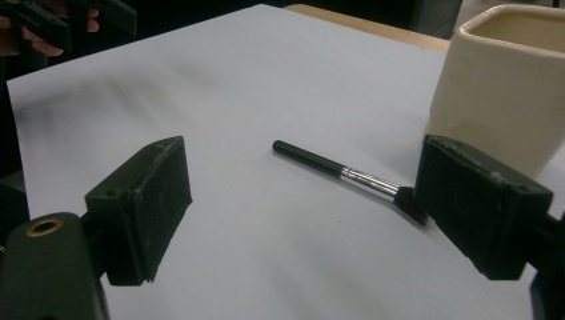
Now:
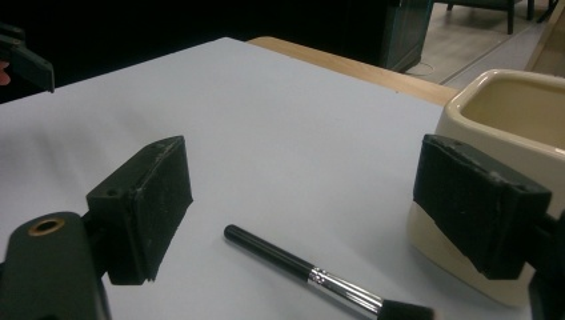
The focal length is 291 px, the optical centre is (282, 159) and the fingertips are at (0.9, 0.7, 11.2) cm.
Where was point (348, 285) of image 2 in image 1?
[372, 177]
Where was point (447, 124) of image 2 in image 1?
[456, 41]
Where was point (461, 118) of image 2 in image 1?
[470, 35]
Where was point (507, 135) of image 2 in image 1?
[513, 45]
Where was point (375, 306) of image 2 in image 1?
[393, 190]
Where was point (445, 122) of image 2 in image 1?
[455, 39]
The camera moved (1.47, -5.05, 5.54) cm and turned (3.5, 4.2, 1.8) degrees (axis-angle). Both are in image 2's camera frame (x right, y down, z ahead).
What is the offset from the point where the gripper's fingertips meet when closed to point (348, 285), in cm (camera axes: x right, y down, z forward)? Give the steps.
Match in image 1: (372, 177)
Lens distortion: small
Corrected for the turn = (372, 177) rotated by (-3.5, -4.2, -1.8) degrees = (350, 192)
Disparity in y = 192 - 285 = -93 px
Pixels from centre = 192 - 159 = 33 px
Depth = (focal length × move down - pixels from centre × move ahead) / disparity = (291 × (-5.05) - 33 × 5.54) / (-93) = (-1469.55 - 182.82) / (-93) = -1652.37 / (-93) = 17.8 cm
Right of the camera = (x - centre x) × depth / focal length = (348 - 282) × 17.8 / 291 = 4.0 cm
Down from the camera = (y - centre y) × depth / focal length = (285 - 159) × 17.8 / 291 = 7.7 cm
From the fingertips = (right, down, depth) - fingertips = (4.0, 7.7, 17.8) - (0.9, 0.7, 11.2) = (3.1, 7.0, 6.6) cm
If I closed now, would that point be between the fingertips? no
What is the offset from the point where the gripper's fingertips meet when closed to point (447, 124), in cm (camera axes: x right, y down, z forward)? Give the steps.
Match in image 1: (456, 41)
Lens distortion: small
Corrected for the turn = (456, 41) rotated by (-3.5, -4.2, -1.8) degrees = (422, 61)
Disparity in y = 61 - 124 = -63 px
Pixels from centre = 61 - 159 = -98 px
Depth = (focal length × move down - pixels from centre × move ahead) / disparity = (291 × (-5.05) - (-98) × 5.54) / (-63) = (-1469.55 - (-542.92)) / (-63) = -926.63 / (-63) = 14.7 cm
Right of the camera = (x - centre x) × depth / focal length = (447 - 282) × 14.7 / 291 = 8.3 cm
Down from the camera = (y - centre y) × depth / focal length = (124 - 159) × 14.7 / 291 = -1.8 cm
From the fingertips = (right, down, depth) - fingertips = (8.3, -1.8, 14.7) - (0.9, 0.7, 11.2) = (7.4, -2.5, 3.5) cm
If I closed now, would that point be between the fingertips? no
